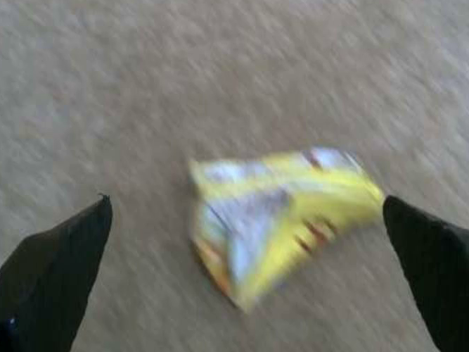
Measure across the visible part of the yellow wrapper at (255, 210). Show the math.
Actual span ≈ 9.6 cm
Opposite edges: (197, 252), (341, 151)
Span in pixels = √((341 - 197)² + (252 - 151)²) = 176 px
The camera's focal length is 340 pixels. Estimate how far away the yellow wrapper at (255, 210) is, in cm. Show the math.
Distance = focal length · actual span / span in pixels = 340 · 9.6 / 176 = 18.5 cm
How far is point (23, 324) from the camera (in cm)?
7.3
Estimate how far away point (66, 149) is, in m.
0.24
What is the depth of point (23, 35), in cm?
28.6
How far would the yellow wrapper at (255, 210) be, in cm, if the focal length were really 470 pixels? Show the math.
Distance = focal length · actual span / span in pixels = 470 · 9.6 / 176 = 25.6 cm
